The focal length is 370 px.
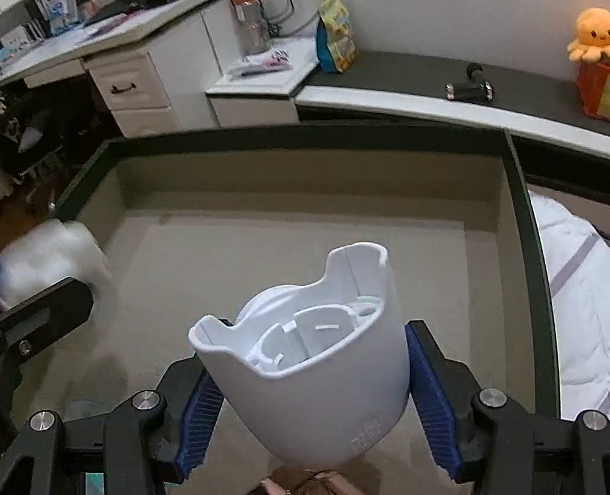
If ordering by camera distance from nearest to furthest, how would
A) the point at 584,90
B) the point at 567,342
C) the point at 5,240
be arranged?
the point at 567,342 → the point at 584,90 → the point at 5,240

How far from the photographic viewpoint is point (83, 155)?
63.75 inches

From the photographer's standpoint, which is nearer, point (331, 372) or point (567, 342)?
point (331, 372)

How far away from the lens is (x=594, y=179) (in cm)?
70.4

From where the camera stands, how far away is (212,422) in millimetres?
91

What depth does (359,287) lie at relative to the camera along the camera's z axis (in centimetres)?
10.6

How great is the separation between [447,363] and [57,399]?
0.224 m

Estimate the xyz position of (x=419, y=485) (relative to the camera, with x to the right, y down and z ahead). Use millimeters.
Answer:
(47, 101, 128)

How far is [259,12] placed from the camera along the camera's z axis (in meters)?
1.054

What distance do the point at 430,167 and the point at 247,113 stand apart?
3.125 feet

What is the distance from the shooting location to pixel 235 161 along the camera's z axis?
0.773ft

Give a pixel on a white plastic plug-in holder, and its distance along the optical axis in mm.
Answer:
[316,365], 80 mm

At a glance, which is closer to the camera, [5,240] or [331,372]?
[331,372]

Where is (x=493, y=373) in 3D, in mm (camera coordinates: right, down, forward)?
(87, 60, 150)

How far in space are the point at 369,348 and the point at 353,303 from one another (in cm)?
2.3

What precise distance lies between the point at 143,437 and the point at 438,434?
6.6 centimetres

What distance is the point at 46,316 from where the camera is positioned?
0.102 m

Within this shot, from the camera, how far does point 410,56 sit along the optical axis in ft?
3.367
